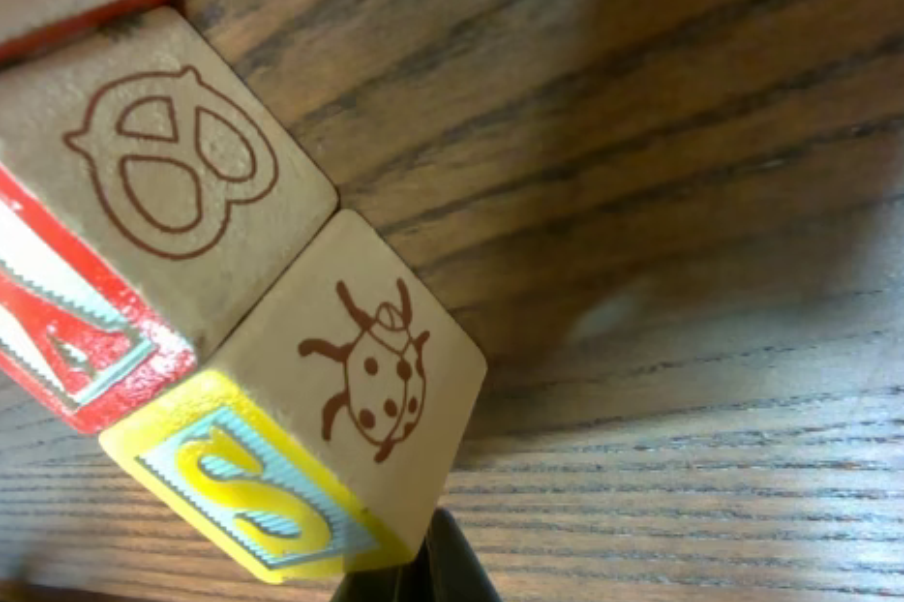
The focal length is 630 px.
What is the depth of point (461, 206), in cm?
7.4
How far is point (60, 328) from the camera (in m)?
0.062
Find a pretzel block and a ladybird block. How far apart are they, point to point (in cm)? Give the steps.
Pretzel block: pixel (111, 198), depth ~ 5.8 cm
Ladybird block: pixel (295, 448), depth ~ 6.3 cm
Gap in the image plane ~ 2.9 cm
Depth gap = 6.3 - 5.8 = 0.5 cm
Total distance = sqrt(gap in the image plane**2 + depth gap**2) = sqrt(2.9**2 + 0.5**2) = 2.9 cm
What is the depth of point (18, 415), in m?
0.150
